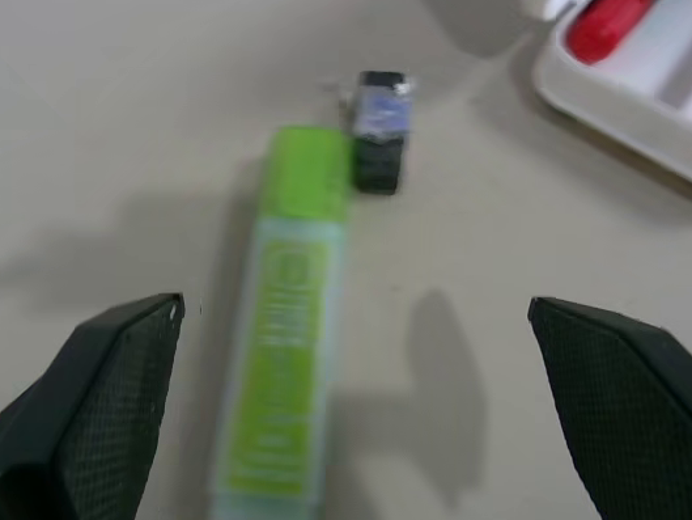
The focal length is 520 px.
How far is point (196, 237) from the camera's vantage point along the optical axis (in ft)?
0.468

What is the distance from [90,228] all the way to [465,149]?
0.368 feet

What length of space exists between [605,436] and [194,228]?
0.111m

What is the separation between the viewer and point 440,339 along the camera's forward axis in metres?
0.132

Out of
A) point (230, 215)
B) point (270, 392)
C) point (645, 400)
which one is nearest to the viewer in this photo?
point (645, 400)

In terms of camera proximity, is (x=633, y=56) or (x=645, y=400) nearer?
(x=645, y=400)

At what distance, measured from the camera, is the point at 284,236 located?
0.130 metres

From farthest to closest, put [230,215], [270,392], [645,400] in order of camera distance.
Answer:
1. [230,215]
2. [270,392]
3. [645,400]

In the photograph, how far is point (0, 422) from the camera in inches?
2.33

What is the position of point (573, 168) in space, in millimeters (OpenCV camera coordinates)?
(68, -28, 158)

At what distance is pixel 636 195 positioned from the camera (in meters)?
0.155

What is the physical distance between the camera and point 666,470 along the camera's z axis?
65mm

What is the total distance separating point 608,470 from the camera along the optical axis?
0.076 metres

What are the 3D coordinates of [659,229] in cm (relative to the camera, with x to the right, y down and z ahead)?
(8.9, -0.9, 15.0)

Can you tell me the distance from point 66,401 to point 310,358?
0.063 metres

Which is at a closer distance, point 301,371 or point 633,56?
point 301,371

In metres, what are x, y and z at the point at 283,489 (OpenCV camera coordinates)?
(-0.013, 0.047, 0.103)

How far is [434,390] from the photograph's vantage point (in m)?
0.126

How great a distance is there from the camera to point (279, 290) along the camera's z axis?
124mm

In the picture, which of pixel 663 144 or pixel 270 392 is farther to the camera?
pixel 663 144

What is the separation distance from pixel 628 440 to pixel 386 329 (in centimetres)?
6.9

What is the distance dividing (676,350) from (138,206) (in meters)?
0.132

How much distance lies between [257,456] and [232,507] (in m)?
0.011
